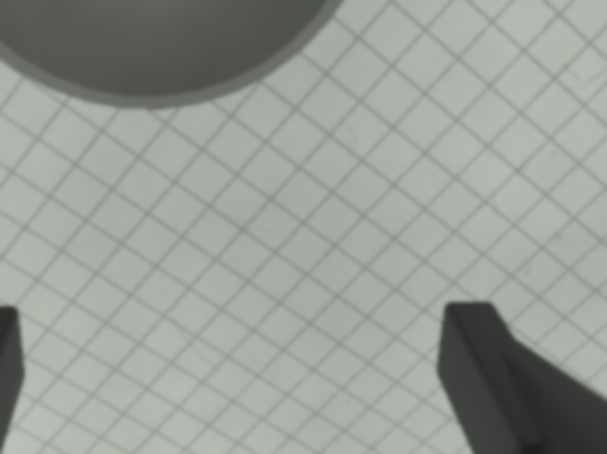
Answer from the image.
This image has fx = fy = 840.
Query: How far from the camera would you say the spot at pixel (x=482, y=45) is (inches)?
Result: Around 8.1 in
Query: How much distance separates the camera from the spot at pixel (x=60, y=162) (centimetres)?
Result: Around 20.4 cm
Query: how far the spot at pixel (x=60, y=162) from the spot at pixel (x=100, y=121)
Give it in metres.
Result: Around 0.015 m
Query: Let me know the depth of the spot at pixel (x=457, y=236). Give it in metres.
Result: Around 0.231 m
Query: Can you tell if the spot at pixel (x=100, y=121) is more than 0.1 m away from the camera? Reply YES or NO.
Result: YES
